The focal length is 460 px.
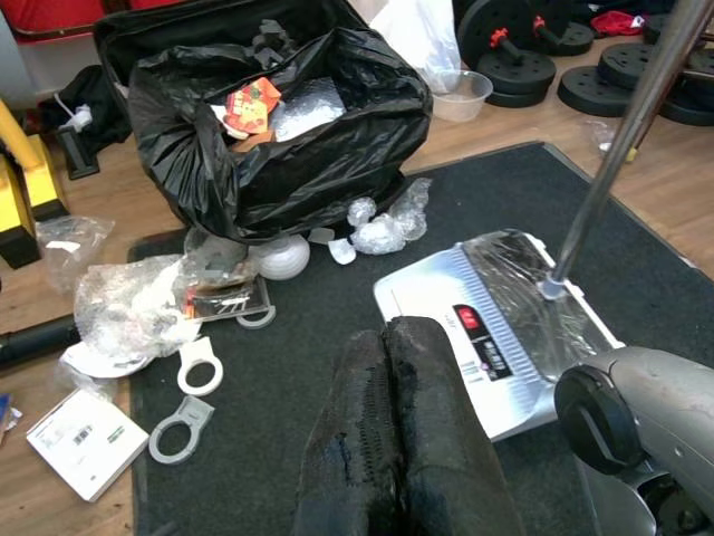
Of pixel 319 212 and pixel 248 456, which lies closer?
pixel 248 456

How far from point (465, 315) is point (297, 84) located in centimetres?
56.0

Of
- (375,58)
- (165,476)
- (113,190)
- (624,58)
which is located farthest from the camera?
(624,58)

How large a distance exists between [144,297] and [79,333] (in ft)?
0.349

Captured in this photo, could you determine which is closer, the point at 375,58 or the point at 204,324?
the point at 204,324

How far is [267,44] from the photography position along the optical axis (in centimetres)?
84.1

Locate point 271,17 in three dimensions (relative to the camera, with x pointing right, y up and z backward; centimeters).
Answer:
(-19.9, 50.4, -90.5)

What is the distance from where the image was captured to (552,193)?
946 millimetres

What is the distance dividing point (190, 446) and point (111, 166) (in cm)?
74.3

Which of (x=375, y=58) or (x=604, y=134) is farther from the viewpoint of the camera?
(x=604, y=134)

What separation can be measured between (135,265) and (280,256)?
0.258m

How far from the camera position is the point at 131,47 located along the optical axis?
2.604 feet

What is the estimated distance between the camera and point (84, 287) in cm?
69.4

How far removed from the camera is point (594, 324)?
57.7cm

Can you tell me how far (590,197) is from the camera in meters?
0.418

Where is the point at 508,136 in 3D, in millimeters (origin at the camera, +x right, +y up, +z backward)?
(337, 313, -1092)

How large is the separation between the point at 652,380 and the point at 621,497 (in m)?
0.118

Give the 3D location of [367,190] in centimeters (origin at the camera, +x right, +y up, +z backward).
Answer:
(-0.3, 13.4, -79.8)

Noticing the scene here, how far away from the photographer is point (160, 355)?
662 millimetres

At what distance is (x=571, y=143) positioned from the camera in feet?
3.541

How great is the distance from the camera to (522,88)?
1.145 m

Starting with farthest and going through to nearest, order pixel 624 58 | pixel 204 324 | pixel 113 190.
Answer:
pixel 624 58 → pixel 113 190 → pixel 204 324

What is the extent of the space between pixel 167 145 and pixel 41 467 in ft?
1.534
